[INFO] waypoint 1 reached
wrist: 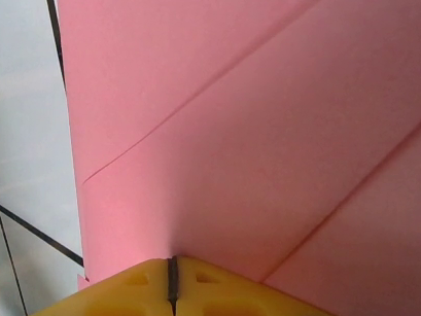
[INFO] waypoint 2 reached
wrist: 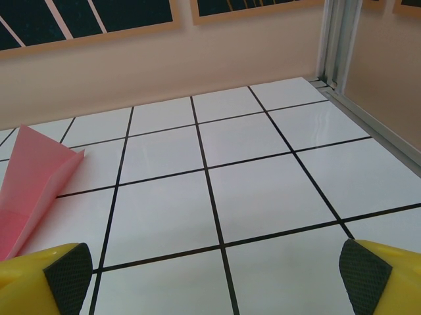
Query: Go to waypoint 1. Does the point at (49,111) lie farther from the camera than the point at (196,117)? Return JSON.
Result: {"answer": true}
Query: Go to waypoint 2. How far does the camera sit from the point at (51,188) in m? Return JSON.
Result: {"answer_m": 0.268}
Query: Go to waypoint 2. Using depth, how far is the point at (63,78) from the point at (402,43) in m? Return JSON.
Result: {"answer_m": 0.498}
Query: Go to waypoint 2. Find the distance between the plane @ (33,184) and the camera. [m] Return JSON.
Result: {"answer_m": 0.273}
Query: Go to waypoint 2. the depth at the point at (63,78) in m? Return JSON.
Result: {"answer_m": 0.428}
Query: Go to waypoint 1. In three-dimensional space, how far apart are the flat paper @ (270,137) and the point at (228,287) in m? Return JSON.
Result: {"answer_m": 0.029}
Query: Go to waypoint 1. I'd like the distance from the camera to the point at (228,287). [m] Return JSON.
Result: {"answer_m": 0.076}
